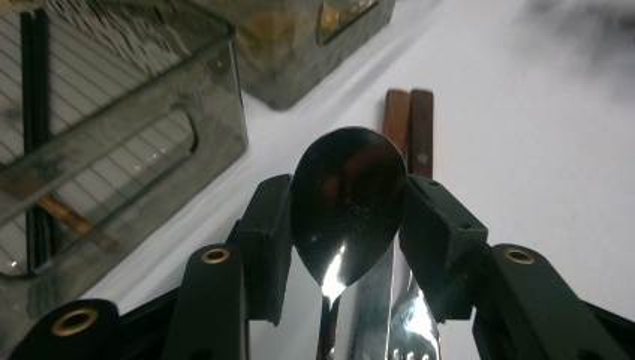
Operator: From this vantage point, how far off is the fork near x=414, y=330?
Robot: Approximately 14.6 cm.
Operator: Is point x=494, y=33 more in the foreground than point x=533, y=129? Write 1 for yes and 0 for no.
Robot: 0
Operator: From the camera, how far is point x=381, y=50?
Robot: Estimated at 25.9 cm.
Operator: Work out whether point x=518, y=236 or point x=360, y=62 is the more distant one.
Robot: Point x=360, y=62 lies farther out.
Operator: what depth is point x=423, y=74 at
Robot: About 24.7 cm.
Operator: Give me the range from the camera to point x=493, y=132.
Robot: I'd estimate 21.8 cm.
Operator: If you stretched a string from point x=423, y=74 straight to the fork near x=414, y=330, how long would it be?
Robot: It's about 18.3 cm.
